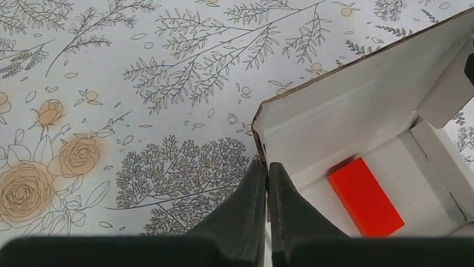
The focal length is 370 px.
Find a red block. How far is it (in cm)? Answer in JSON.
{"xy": [358, 189], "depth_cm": 23.8}
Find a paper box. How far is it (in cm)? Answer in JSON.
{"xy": [371, 112], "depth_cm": 19.3}
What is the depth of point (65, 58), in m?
0.271
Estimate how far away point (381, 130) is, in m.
0.231
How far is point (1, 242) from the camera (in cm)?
22.9
